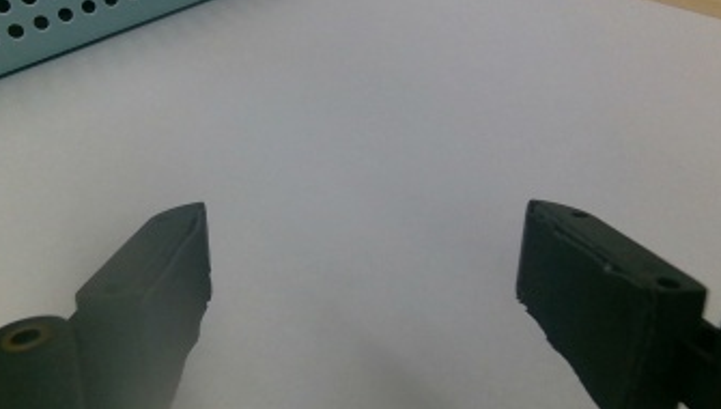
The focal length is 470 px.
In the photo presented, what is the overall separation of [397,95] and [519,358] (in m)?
0.150

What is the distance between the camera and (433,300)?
17.0cm

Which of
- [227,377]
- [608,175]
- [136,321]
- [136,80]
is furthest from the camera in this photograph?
[136,80]

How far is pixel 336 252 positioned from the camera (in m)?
0.184

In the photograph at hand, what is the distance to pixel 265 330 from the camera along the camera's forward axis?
0.161m

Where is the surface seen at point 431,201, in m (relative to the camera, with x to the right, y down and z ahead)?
(0.030, -0.001, 0.203)

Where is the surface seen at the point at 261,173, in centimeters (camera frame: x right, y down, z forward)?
(-4.6, -1.5, 21.4)

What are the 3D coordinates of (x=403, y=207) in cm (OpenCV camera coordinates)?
(1.8, 0.1, 20.0)

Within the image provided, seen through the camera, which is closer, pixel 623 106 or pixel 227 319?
pixel 227 319

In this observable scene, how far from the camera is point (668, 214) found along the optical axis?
19.9cm

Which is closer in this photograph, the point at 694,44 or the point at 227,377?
the point at 227,377

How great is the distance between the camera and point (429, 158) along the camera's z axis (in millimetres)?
221

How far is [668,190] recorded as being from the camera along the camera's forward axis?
0.680ft

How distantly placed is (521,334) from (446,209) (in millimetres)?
59

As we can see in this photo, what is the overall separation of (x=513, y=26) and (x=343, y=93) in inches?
5.09

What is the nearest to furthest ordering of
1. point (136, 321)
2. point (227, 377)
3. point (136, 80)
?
point (136, 321), point (227, 377), point (136, 80)

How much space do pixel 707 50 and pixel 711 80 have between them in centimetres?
3.3

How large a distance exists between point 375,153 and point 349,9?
15.3cm

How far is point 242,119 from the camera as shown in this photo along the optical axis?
24.2cm

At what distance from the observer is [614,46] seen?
11.32 inches

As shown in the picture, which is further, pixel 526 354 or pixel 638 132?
pixel 638 132

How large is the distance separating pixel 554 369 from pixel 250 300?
10.4cm

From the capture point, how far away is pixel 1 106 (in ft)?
0.820
